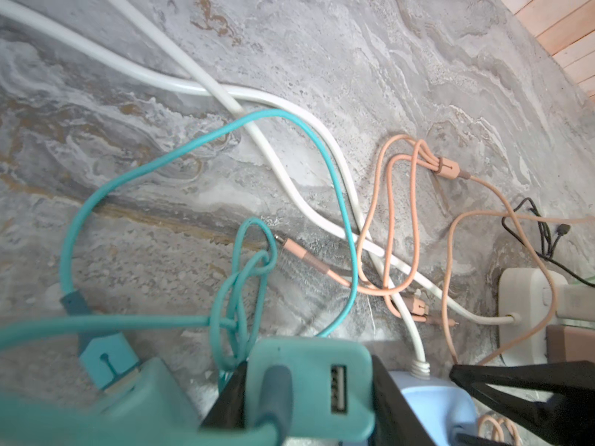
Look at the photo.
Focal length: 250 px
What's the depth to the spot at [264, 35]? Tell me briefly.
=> It's roughly 0.165 m from the lens.
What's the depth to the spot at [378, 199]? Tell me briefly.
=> It's roughly 0.191 m from the lens.
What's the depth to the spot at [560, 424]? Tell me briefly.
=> It's roughly 0.155 m from the lens.
